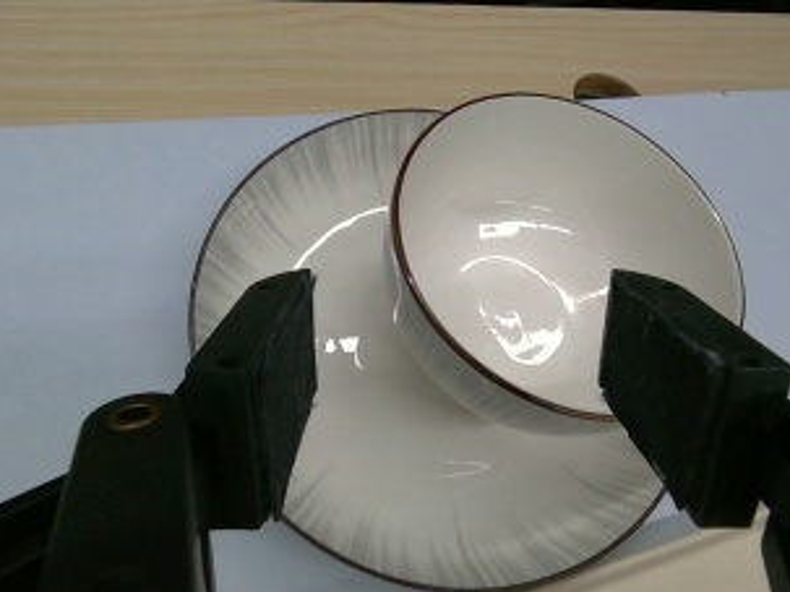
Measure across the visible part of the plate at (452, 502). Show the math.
Real span ≈ 16.7 cm
Edges: (266, 160), (521, 582)
Span in pixels = √((521 - 266)² + (582 - 160)²) = 493 px
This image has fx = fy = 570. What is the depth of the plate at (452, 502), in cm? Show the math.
Depth = focal length × real span / span in pixels = 570 × 16.7 / 493 = 19.3 cm
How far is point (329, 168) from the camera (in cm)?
22.6
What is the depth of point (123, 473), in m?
0.060
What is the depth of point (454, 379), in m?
0.157
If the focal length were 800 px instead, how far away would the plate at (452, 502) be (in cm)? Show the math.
Depth = focal length × real span / span in pixels = 800 × 16.7 / 493 = 27.1 cm
